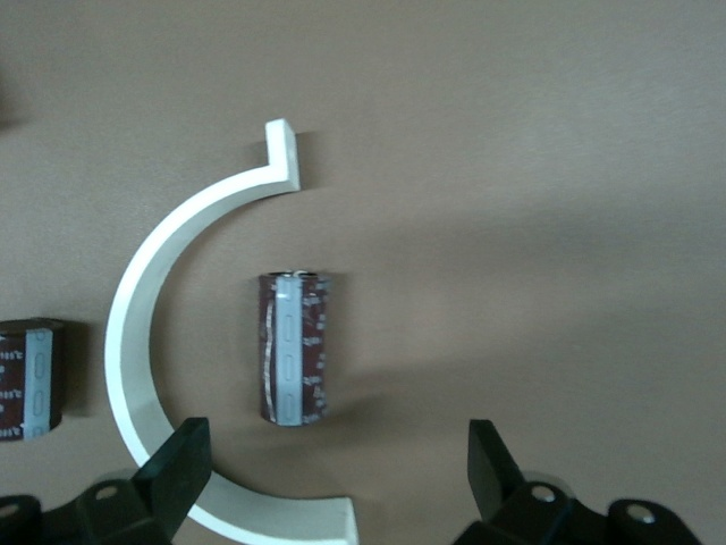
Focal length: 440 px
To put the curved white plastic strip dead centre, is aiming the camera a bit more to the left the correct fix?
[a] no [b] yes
b
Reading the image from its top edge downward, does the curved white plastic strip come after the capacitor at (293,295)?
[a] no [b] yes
b
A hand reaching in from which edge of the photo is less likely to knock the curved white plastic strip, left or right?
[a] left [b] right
b
